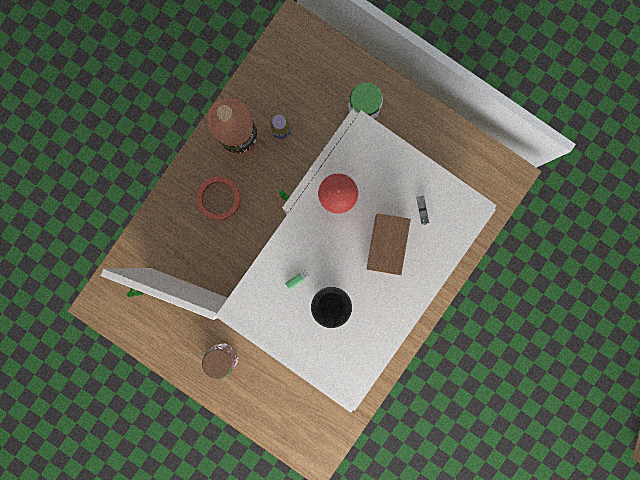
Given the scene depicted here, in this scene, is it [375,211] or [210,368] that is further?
[210,368]

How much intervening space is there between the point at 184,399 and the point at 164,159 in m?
0.815

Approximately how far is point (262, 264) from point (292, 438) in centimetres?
59.5

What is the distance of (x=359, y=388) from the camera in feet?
4.961

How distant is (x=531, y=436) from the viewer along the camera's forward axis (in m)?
2.856

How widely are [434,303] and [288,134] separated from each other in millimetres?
514

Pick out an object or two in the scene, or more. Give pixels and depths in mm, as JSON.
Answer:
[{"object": "block", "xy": [388, 244], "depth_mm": 1458}]

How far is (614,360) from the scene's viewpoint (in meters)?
2.864

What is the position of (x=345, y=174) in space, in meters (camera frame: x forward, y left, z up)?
(1.524, -0.046, 0.118)

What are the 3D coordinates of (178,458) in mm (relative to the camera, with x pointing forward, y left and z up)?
(2852, 476, -735)

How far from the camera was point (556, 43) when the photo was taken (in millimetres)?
2898

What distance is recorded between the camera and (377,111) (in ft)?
6.035

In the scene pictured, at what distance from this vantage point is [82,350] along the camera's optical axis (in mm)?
2864

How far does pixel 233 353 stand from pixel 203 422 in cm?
104.7

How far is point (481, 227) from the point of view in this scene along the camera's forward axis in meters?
1.521

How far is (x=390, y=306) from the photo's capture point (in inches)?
59.72

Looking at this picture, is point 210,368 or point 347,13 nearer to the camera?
point 210,368

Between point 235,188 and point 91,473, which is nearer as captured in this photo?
point 235,188
